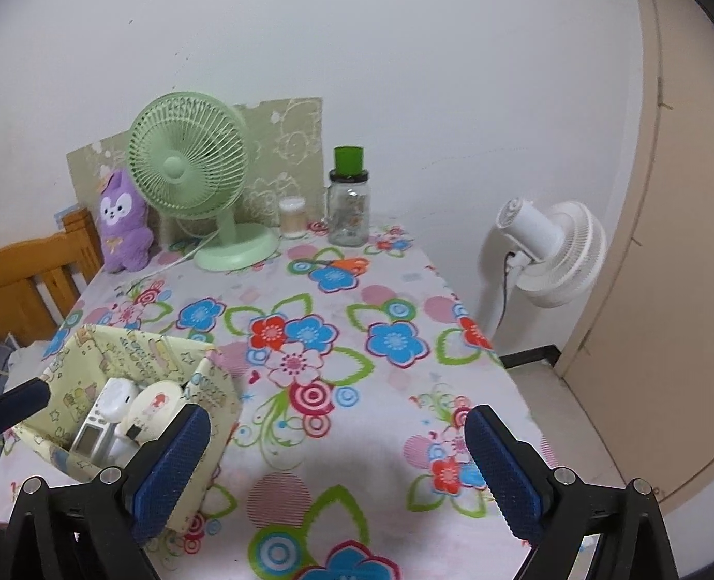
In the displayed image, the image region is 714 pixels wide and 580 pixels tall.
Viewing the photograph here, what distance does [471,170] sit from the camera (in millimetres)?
715

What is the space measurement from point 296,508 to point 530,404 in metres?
1.221

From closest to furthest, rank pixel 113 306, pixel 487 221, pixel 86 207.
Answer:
pixel 113 306 < pixel 86 207 < pixel 487 221

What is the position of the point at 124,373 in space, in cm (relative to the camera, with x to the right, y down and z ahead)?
(-27.2, 9.3, 29.3)

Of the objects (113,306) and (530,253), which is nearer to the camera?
(113,306)

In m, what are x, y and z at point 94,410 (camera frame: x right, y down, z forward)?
(-0.295, 0.129, 0.249)

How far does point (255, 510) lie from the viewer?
217mm

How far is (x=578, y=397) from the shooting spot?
3.616ft

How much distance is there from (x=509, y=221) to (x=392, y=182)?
0.279 meters

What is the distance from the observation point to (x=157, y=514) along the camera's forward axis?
0.057 metres

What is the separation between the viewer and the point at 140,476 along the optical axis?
2.31 inches

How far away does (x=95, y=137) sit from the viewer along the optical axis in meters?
0.456

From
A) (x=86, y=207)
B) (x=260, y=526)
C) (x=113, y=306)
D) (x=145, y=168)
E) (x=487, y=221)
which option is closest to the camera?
(x=260, y=526)

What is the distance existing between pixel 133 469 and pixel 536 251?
0.787 m

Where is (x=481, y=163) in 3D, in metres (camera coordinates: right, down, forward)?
(0.311, -0.319, 0.709)

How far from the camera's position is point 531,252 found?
0.680m

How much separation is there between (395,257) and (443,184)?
0.285 meters

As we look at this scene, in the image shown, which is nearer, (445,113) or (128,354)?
(128,354)

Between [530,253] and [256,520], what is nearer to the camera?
[256,520]

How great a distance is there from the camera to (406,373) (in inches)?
14.04

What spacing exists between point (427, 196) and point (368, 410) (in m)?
0.572

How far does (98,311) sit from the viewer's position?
1.430ft

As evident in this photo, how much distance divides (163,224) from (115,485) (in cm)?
70.9
